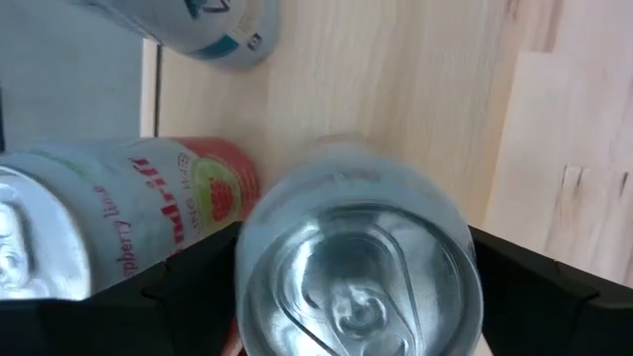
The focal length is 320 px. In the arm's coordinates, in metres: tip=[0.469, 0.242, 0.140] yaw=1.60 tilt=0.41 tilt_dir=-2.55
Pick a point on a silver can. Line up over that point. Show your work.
Silver can: at (357, 278)
Where the gripper would land: (349, 237)
Offset right in the image ~ 0.007 m
Offset up in the image ~ -0.003 m
Image right, in the arm's axes = (cos(yaw), sin(yaw)) = (cos(1.60), sin(1.60)) = (-0.029, 1.000)
Image up, in the arm's axes = (-sin(yaw), cos(yaw)) = (-1.000, -0.029)
Move = offset right * image right + offset up * image up = 0.007 * (-0.029, 1.000) + (-0.003) * (-1.000, -0.029) = (0.003, 0.007) m
Goal = tip + move = (0.469, 0.242) + (0.003, 0.007) = (0.472, 0.249) m
Length of the move = sqrt(0.003**2 + 0.007**2) = 0.008 m
Lined up to begin with (within 0.02 m)? 0.008 < 0.02, so yes
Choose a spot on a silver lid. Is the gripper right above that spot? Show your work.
Silver lid: at (45, 268)
Where the gripper would land: (349, 237)
Offset right in the image ~ -0.074 m
Offset up in the image ~ -0.004 m
Image right, in the arm's axes = (cos(yaw), sin(yaw)) = (cos(1.60), sin(1.60)) = (-0.029, 1.000)
Image up, in the arm's axes = (-sin(yaw), cos(yaw)) = (-1.000, -0.029)
Move = offset right * image right + offset up * image up = -0.074 * (-0.029, 1.000) + (-0.004) * (-1.000, -0.029) = (0.006, -0.074) m
Goal = tip + move = (0.469, 0.242) + (0.006, -0.074) = (0.475, 0.168) m
Length of the move = sqrt(0.006**2 + (-0.074)**2) = 0.074 m
Lined up (within 0.02 m)? 0.074 >= 0.02, so no
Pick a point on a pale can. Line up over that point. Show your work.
Pale can: at (111, 203)
Where the gripper would land: (349, 237)
Offset right in the image ~ -0.063 m
Offset up in the image ~ 0.013 m
Image right, in the arm's axes = (cos(yaw), sin(yaw)) = (cos(1.60), sin(1.60)) = (-0.029, 1.000)
Image up, in the arm's axes = (-sin(yaw), cos(yaw)) = (-1.000, -0.029)
Move = offset right * image right + offset up * image up = -0.063 * (-0.029, 1.000) + 0.013 * (-1.000, -0.029) = (-0.011, -0.063) m
Goal = tip + move = (0.469, 0.242) + (-0.011, -0.063) = (0.458, 0.179) m
Length of the move = sqrt((-0.011)**2 + (-0.063)**2) = 0.064 m
Lined up to begin with (within 0.02 m)? 0.064 >= 0.02, so no
